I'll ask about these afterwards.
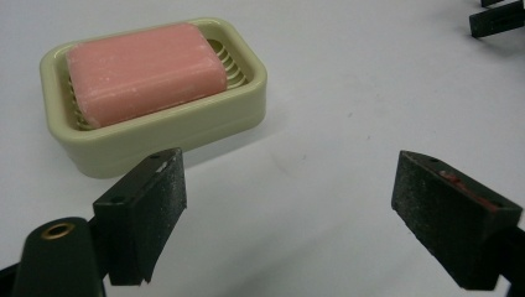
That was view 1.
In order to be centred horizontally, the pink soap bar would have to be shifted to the right.
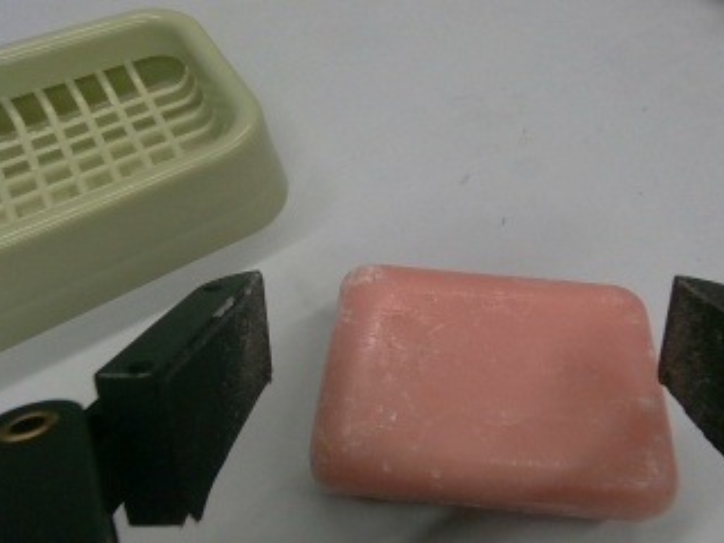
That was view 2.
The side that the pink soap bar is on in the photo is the right.
